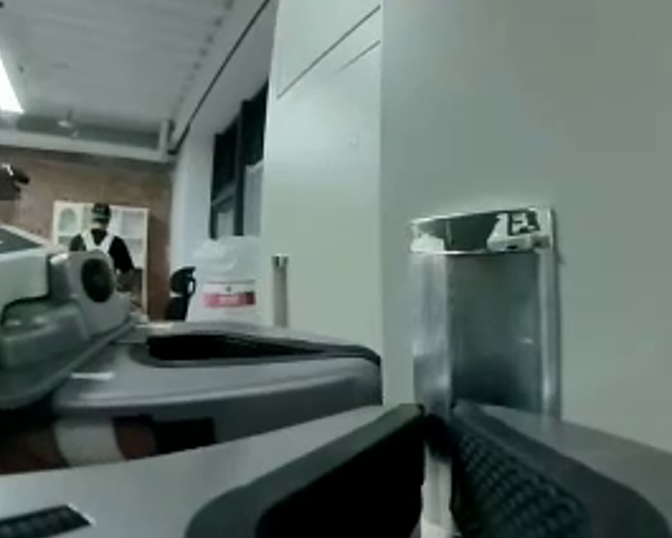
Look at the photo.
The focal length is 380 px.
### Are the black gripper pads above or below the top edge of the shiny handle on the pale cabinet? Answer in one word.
Below

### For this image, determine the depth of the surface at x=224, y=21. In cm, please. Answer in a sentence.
In this image, the depth of the surface at x=224, y=21 is roughly 233.9 centimeters.

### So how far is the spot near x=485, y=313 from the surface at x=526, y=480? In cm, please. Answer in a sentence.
The vector from the spot near x=485, y=313 to the surface at x=526, y=480 has a length of 4.7 centimeters.

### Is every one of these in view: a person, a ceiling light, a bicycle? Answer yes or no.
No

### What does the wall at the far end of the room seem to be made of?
It seems to be made of brick.

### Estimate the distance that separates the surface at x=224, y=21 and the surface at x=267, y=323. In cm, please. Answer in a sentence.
Taking depth into account, the surface at x=224, y=21 and the surface at x=267, y=323 are 268.0 centimeters apart.

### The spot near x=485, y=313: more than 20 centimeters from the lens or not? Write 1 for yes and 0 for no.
0

